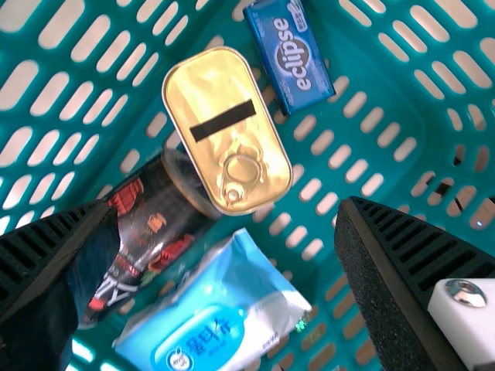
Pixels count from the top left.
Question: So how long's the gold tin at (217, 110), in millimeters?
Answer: 101

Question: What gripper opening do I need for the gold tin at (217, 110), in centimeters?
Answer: 6

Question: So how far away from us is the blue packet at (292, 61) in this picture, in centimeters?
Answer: 20

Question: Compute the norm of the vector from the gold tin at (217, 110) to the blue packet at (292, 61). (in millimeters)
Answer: 63

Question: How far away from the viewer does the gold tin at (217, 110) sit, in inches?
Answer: 7

